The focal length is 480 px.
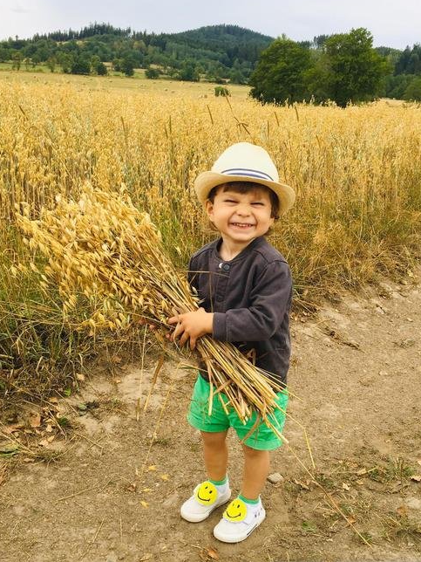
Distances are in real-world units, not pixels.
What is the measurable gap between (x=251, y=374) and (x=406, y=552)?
1147 millimetres

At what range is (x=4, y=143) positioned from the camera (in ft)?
13.7

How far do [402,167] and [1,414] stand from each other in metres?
5.44

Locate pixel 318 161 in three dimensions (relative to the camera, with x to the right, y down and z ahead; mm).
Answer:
(1202, -1320, 5363)

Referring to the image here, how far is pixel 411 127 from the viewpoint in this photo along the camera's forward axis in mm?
7497

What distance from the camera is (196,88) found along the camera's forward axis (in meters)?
35.9

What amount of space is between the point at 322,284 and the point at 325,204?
3.27 ft

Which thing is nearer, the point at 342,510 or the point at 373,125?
the point at 342,510

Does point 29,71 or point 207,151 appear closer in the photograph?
point 207,151

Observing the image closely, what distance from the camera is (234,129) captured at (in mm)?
6120

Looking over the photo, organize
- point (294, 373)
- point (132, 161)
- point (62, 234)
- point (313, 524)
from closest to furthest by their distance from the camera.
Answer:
point (62, 234)
point (313, 524)
point (294, 373)
point (132, 161)

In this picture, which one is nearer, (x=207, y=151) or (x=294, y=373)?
(x=294, y=373)

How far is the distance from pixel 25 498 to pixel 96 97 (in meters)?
7.86

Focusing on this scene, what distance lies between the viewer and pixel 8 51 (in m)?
46.0

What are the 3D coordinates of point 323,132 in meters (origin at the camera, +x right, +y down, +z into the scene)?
(1.56, -2.04, 6.65)

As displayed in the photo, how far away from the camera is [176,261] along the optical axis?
12.6 ft

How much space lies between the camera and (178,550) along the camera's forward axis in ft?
7.12

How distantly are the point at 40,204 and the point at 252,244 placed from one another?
244cm

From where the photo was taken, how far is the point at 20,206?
367cm

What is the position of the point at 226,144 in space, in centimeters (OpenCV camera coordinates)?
(17, -150, 535)

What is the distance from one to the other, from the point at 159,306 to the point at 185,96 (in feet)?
33.1

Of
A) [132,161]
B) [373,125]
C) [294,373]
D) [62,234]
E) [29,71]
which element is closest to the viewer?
[62,234]

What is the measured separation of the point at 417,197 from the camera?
6055 mm
